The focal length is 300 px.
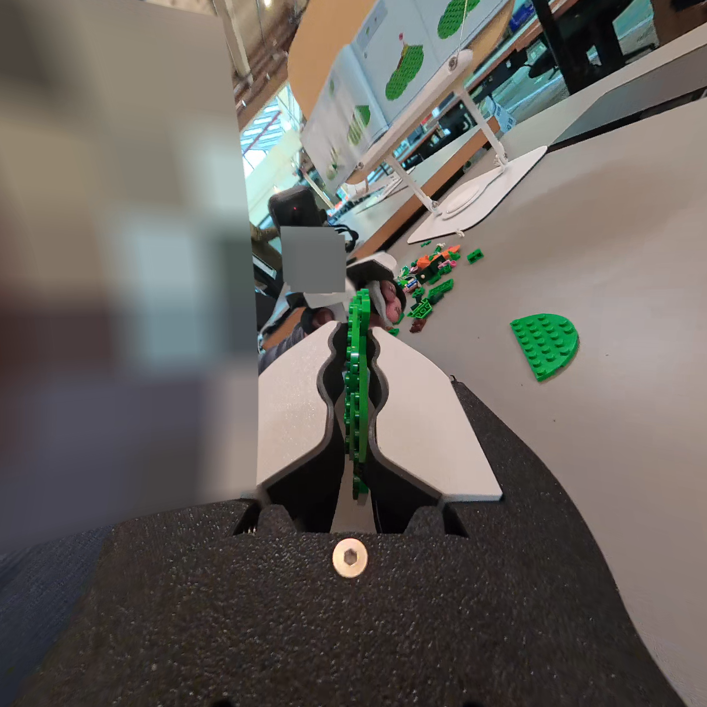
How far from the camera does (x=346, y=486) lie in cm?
24.0

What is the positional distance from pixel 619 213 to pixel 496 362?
155 millimetres

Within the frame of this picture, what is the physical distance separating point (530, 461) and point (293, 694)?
6.2cm

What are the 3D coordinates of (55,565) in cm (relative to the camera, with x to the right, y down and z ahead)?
(-20.2, 14.3, 20.1)

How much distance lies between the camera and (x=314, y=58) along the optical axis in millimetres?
484

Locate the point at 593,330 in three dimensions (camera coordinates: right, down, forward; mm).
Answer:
(144, -14, 178)

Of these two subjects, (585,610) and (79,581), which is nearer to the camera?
(585,610)

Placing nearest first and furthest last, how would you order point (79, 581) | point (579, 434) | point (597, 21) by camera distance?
point (579, 434)
point (79, 581)
point (597, 21)

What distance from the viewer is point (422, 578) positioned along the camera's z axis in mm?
47

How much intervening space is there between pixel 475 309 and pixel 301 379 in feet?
0.77

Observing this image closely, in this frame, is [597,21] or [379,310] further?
[597,21]

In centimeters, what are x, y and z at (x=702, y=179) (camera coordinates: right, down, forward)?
(23.2, -11.6, 19.7)

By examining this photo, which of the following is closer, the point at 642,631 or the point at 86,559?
the point at 642,631

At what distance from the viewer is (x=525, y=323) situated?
0.712ft

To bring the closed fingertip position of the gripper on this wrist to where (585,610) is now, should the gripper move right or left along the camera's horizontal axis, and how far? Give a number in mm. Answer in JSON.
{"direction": "right", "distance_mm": 36}

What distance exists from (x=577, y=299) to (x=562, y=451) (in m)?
0.11

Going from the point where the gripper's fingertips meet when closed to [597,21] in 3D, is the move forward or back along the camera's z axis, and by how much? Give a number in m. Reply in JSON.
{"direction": "forward", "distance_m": 1.416}

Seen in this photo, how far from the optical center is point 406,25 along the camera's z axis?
0.38 metres

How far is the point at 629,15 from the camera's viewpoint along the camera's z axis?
2992 millimetres

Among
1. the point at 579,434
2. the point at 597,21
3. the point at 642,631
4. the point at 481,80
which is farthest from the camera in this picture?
the point at 481,80

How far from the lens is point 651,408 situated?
0.13 m

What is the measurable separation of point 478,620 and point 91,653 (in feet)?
0.18

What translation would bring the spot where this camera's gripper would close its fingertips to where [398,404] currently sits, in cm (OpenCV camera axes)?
(1.2, 2.5, -5.8)

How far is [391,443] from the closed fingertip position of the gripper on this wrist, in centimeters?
7.7

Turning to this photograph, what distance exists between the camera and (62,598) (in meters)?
0.19

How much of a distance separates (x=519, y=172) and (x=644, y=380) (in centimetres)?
41.1

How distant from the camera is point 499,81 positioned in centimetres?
190.4
